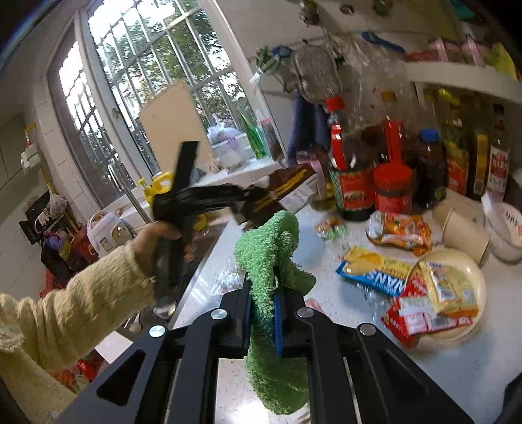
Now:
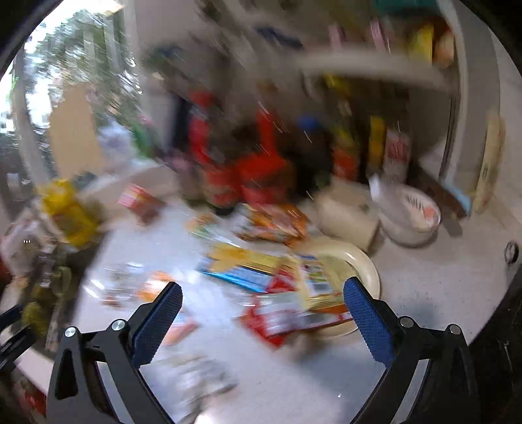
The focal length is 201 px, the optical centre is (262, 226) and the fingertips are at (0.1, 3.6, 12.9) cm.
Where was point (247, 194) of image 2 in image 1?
[379, 200]
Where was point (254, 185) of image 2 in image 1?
[388, 192]
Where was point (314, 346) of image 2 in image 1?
[432, 348]
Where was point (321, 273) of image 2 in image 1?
[447, 281]
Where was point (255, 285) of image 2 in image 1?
[390, 289]
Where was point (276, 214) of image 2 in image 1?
[405, 222]
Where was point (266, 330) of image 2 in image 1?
[408, 328]
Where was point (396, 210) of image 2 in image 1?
[502, 226]
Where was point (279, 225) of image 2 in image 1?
[408, 233]
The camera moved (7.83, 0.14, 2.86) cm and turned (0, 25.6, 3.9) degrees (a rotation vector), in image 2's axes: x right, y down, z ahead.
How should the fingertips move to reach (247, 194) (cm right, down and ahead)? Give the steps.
In image 1: (379, 200)
Lens distortion: too large to triangulate
Depth by eye ≈ 35.9 cm
Right of the camera = (x − centre x) × depth ÷ focal length = (247 − 262) × 35.9 ÷ 201 = -2.7 cm
Down from the camera = (y − centre y) × depth ÷ focal length = (194 − 226) × 35.9 ÷ 201 = -5.7 cm
Offset = (right, down, depth) − fingertips = (-2.7, -5.7, 35.9) − (0.1, 3.6, 12.9) = (-2.8, -9.3, 23.0) cm
If I closed now, would that point be between the fingertips? no
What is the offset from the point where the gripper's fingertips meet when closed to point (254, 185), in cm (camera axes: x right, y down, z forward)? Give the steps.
In image 1: (388, 192)
Lens distortion: too large to triangulate
Depth by eye ≈ 34.0 cm
Right of the camera = (x − centre x) × depth ÷ focal length = (254 − 262) × 34.0 ÷ 201 = -1.4 cm
Down from the camera = (y − centre y) × depth ÷ focal length = (185 − 226) × 34.0 ÷ 201 = -6.9 cm
Offset = (right, down, depth) − fingertips = (-1.4, -6.9, 34.0) − (0.1, 3.6, 12.9) = (-1.5, -10.5, 21.1) cm
If I closed now, would that point be between the fingertips? no
